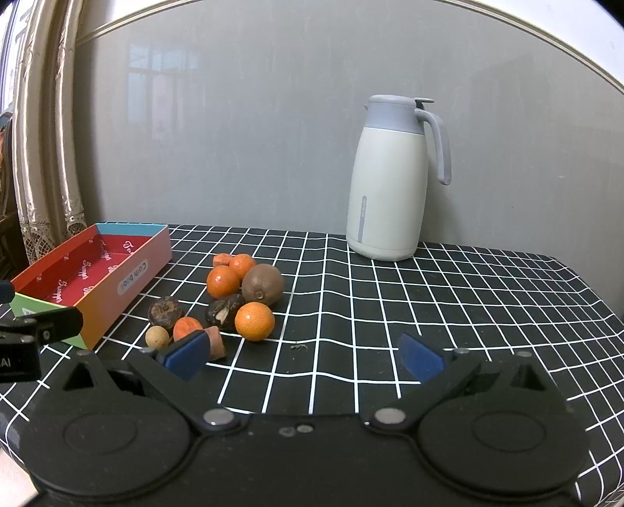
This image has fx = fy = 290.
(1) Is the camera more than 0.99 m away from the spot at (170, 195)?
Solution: No
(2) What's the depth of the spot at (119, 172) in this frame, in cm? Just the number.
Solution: 60.9
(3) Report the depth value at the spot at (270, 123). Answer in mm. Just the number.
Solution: 528
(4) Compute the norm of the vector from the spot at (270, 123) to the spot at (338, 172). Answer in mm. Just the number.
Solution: 169
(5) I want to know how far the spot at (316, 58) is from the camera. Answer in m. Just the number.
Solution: 0.458
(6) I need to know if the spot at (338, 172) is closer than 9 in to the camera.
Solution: No
